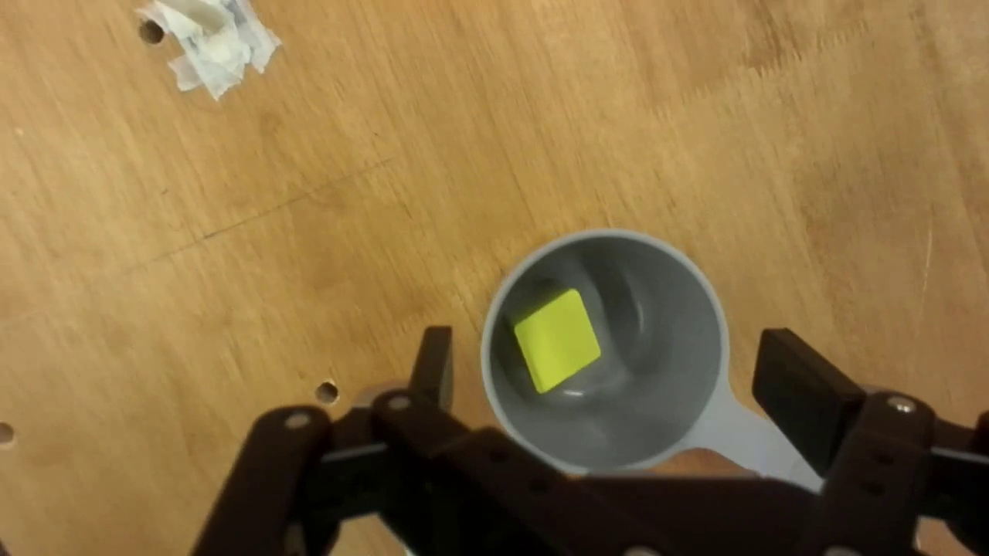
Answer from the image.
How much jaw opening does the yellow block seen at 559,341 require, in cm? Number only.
3.1

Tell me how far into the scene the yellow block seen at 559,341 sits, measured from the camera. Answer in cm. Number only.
22.8

